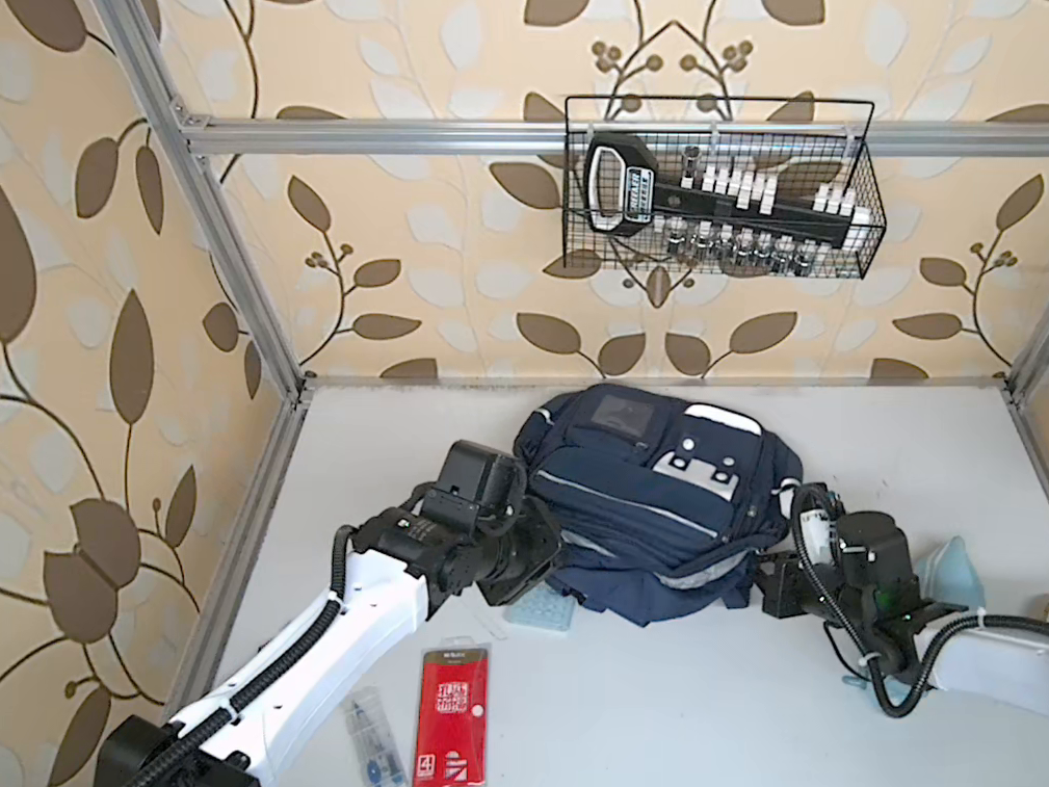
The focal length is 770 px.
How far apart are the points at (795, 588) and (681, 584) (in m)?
0.123
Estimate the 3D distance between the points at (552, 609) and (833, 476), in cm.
45.6
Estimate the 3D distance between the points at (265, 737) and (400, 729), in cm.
46.6
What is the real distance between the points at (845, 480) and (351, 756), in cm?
74.1
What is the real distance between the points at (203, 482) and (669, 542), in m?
0.632
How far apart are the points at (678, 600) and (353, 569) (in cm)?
38.3
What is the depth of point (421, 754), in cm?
86.2
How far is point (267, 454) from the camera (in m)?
1.213
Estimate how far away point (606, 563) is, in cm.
83.9
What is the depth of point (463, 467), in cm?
64.5
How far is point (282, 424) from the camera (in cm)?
125.2
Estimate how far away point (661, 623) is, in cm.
83.3
